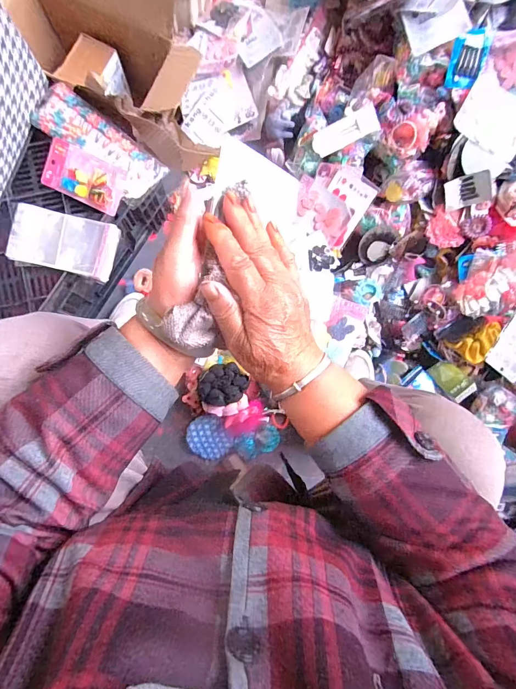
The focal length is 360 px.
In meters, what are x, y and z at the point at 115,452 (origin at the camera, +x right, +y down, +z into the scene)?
(-0.114, 0.086, 0.287)

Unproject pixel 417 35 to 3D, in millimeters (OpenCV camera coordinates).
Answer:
(296, -572, 664)

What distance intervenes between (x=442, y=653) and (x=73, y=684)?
0.199 m

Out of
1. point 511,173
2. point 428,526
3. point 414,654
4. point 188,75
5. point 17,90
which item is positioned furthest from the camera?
point 511,173

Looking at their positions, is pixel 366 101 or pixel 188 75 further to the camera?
pixel 366 101

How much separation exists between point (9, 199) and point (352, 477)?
2.269 ft

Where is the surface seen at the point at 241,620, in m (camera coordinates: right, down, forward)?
(-0.009, 0.151, 0.197)

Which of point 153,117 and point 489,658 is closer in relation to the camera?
point 489,658

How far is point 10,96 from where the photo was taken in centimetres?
53.8

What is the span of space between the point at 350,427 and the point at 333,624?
130mm

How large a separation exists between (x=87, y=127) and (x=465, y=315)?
80.9 cm

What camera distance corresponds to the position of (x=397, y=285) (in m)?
0.836

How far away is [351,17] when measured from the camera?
71.4 cm

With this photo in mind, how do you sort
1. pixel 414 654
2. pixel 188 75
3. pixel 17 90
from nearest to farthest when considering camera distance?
pixel 414 654
pixel 17 90
pixel 188 75

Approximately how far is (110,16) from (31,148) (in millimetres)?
292

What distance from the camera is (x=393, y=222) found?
0.787 m

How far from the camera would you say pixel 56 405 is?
263 millimetres

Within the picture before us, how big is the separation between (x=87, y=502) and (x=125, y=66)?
0.856 metres

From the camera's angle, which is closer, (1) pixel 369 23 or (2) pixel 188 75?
(2) pixel 188 75

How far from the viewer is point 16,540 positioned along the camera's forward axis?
0.232 meters

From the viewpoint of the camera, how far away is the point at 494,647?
0.211m

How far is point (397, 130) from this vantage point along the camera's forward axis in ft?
2.379

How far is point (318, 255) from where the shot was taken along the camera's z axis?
2.561 ft
